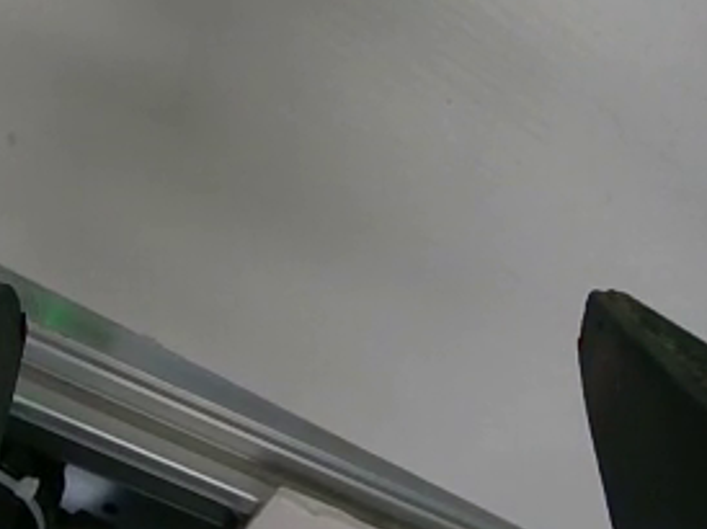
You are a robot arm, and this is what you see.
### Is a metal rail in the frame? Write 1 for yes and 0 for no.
1

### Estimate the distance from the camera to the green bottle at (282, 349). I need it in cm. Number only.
not in the image

